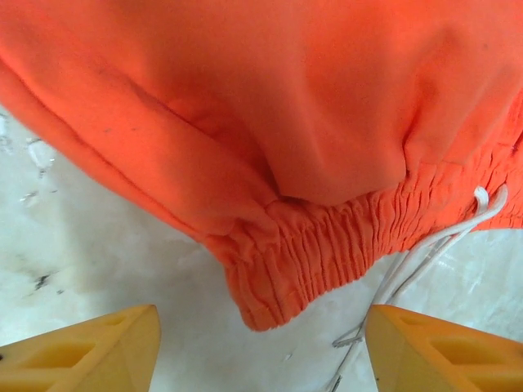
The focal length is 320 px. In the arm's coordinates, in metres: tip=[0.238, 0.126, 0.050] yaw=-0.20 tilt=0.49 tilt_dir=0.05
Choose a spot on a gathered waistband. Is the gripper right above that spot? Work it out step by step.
Gathered waistband: pixel (327, 245)
Spot straight below the gripper: (238, 288)
Offset right in the image ≈ 0.037 m
Offset up in the image ≈ 0.008 m
Image right, in the arm's axes = (cos(yaw), sin(yaw)) = (cos(-0.20), sin(-0.20)) = (0.980, -0.199)
Image up, in the arm's axes = (-sin(yaw), cos(yaw)) = (0.199, 0.980)
Move = offset right × image right + offset up × image up = 0.037 × (0.980, -0.199) + 0.008 × (0.199, 0.980) = (0.038, 0.000) m
Target = tip + move = (0.238, 0.126) + (0.038, 0.000) = (0.276, 0.126) m
Length of the move = √(0.038² + 0.000²) = 0.038 m
Lined up (within 0.02 m)? 0.038 ≥ 0.02, so no
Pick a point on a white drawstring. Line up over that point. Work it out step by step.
White drawstring: pixel (458, 228)
Spot straight below the gripper: (238, 288)
Offset right in the image ≈ 0.132 m
Offset up in the image ≈ -0.007 m (measured in the arm's xy plane; from this camera angle, the point appears above the landing spot)
Image right, in the arm's axes = (cos(yaw), sin(yaw)) = (cos(-0.20), sin(-0.20)) = (0.980, -0.199)
Image up, in the arm's axes = (-sin(yaw), cos(yaw)) = (0.199, 0.980)
Move = offset right × image right + offset up × image up = 0.132 × (0.980, -0.199) + (-0.007) × (0.199, 0.980) = (0.128, -0.033) m
Target = tip + move = (0.238, 0.126) + (0.128, -0.033) = (0.366, 0.093) m
Length of the move = √(0.128² + (-0.033)²) = 0.132 m
Lined up already (within 0.02 m)? 0.132 ≥ 0.02, so no
